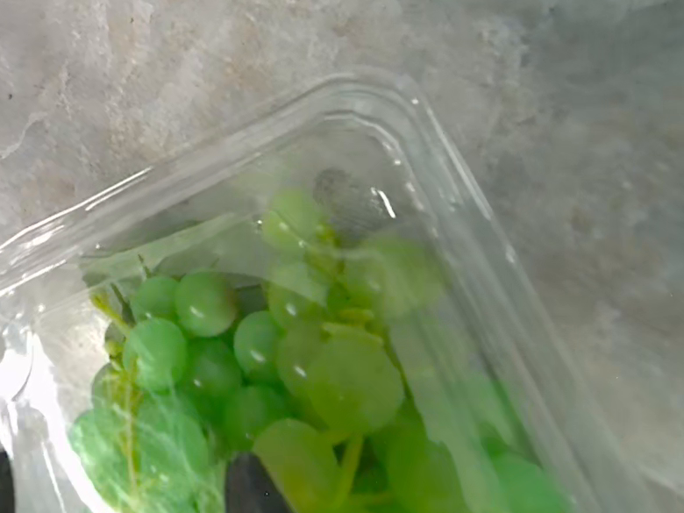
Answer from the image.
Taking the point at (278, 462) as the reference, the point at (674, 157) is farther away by 0.045 meters.
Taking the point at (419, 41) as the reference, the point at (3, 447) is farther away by 0.033 meters.
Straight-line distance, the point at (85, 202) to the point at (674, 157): 0.177 meters.
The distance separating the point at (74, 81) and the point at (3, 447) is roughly 0.141 meters.
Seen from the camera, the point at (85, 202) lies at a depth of 0.209 meters.
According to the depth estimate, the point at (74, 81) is 0.206 meters from the camera.
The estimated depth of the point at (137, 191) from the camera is 0.206 meters.
